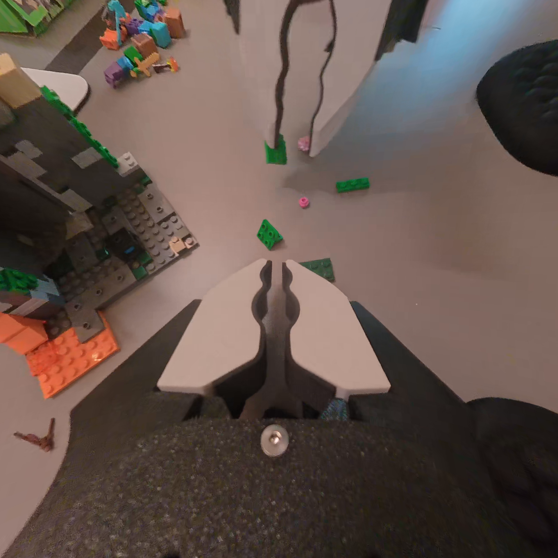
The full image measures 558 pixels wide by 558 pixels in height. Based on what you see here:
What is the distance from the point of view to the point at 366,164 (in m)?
0.188

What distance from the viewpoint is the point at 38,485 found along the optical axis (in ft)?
0.430

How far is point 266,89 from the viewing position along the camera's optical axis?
132mm

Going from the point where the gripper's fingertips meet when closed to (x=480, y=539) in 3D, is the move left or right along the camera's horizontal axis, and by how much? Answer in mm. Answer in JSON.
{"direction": "right", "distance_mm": 34}

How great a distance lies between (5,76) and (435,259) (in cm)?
25.8

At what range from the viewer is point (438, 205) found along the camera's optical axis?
0.171 meters

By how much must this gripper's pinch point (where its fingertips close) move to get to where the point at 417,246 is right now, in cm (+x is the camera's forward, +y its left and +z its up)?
(1.8, -9.7, 1.3)

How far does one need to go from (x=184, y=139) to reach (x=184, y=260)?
12.0cm

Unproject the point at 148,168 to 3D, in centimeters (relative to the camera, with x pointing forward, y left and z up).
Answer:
(20.3, 11.3, 9.6)

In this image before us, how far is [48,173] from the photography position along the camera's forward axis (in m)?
0.154

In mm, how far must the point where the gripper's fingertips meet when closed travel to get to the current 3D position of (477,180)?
167

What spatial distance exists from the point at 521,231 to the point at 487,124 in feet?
0.327

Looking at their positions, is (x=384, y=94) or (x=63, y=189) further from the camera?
(x=384, y=94)

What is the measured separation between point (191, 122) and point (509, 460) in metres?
0.314

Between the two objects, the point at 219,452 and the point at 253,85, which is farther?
the point at 253,85

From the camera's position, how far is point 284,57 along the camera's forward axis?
4.92 inches

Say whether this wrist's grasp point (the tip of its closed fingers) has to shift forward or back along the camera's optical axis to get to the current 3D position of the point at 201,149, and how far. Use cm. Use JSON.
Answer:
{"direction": "forward", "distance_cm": 6.2}

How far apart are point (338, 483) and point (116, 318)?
170mm

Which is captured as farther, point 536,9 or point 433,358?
point 536,9

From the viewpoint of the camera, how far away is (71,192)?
0.557 ft

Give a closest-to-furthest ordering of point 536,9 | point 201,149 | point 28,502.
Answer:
point 28,502 → point 201,149 → point 536,9

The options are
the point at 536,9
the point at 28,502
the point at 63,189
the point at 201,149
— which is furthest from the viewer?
the point at 536,9

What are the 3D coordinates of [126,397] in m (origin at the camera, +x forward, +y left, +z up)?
(0.060, 0.039, -0.030)

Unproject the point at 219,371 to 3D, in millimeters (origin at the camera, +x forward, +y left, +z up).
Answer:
(67, 17, -26)

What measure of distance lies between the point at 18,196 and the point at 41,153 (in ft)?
0.114

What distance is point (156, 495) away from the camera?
0.041 m

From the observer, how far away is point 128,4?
0.966 ft
